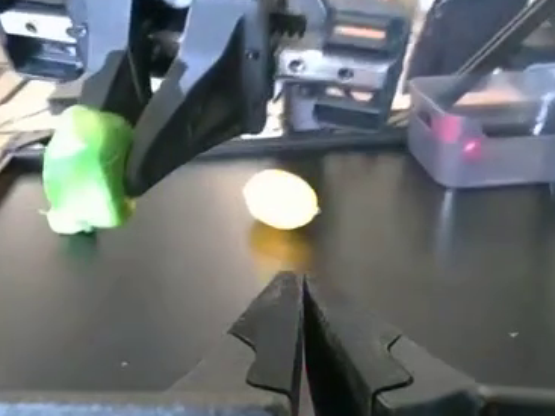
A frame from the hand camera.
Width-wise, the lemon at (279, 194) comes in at 0.065 m.
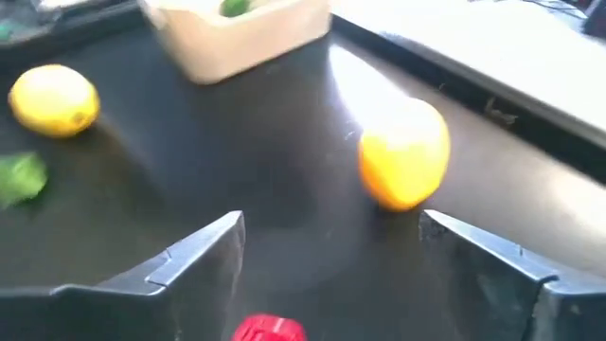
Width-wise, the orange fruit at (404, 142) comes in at 0.066 m.
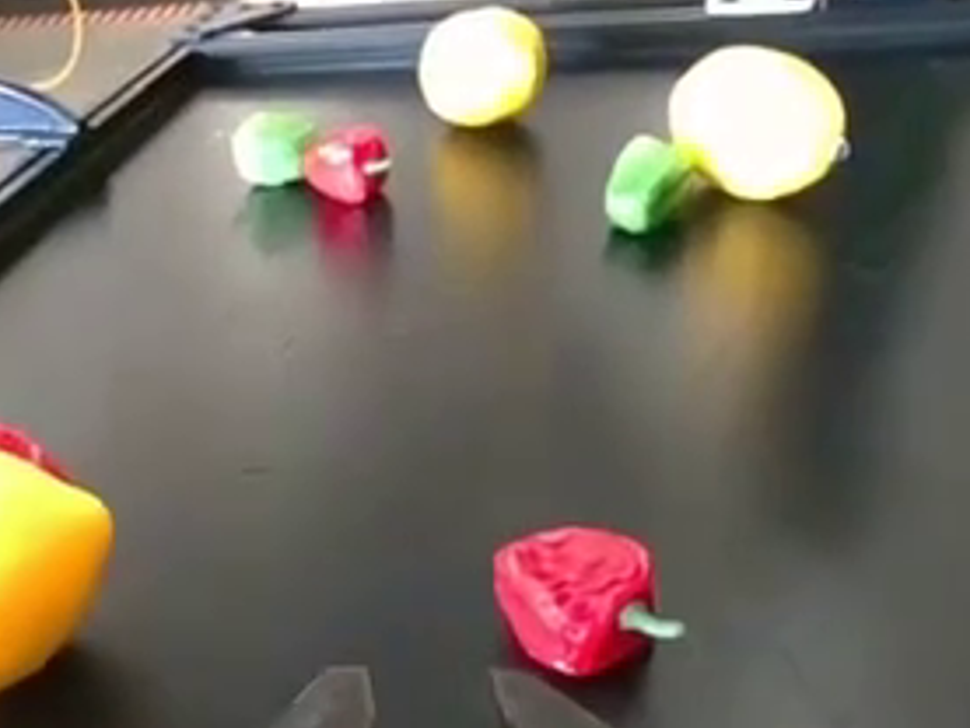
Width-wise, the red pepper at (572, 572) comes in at 0.032 m.
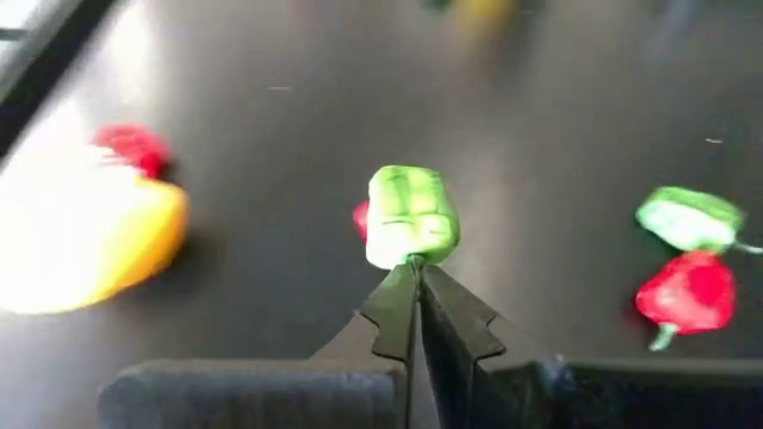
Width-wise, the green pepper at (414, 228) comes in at 0.027 m.
